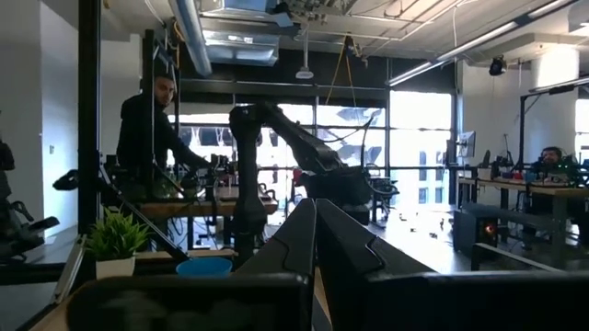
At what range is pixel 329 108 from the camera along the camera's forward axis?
5.062 meters

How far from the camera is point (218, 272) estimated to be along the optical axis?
687mm

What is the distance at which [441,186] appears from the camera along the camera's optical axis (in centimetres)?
512.5

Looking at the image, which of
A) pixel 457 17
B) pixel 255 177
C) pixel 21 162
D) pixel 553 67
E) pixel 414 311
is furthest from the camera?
pixel 553 67

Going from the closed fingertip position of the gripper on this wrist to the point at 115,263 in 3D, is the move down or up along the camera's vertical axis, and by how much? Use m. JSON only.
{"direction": "down", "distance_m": 0.190}

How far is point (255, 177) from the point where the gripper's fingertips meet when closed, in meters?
0.662

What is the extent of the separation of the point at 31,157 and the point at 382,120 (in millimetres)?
4829

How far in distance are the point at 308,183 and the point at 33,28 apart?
428.1 centimetres

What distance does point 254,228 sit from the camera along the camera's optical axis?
761mm

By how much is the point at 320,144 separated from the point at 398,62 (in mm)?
5104

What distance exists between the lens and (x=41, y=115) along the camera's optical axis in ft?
11.003

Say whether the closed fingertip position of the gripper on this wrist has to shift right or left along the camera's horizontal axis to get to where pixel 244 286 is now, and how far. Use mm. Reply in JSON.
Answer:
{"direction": "left", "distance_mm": 16}

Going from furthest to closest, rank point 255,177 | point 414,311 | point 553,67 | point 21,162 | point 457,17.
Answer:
point 553,67 > point 457,17 > point 21,162 > point 255,177 > point 414,311

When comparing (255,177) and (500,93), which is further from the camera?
(500,93)

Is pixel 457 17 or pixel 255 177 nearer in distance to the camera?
pixel 255 177

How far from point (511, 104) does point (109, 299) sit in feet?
19.688

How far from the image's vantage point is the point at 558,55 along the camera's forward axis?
447.2 cm

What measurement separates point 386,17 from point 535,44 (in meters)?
2.271

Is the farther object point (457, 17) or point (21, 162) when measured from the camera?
point (457, 17)

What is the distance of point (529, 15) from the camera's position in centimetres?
336.1

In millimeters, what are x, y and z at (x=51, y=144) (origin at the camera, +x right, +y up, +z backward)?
(-2848, 230, -3491)

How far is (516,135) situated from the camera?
4749 mm

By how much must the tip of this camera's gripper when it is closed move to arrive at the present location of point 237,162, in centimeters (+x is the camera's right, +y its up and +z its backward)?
(-15.1, 2.4, -65.7)

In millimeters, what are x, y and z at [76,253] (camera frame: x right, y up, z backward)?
(-483, -198, -662)

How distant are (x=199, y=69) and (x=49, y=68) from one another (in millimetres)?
1783

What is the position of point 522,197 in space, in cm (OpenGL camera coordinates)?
(262.3, -37.6, -340.0)

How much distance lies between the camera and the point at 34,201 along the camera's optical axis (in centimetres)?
333.5
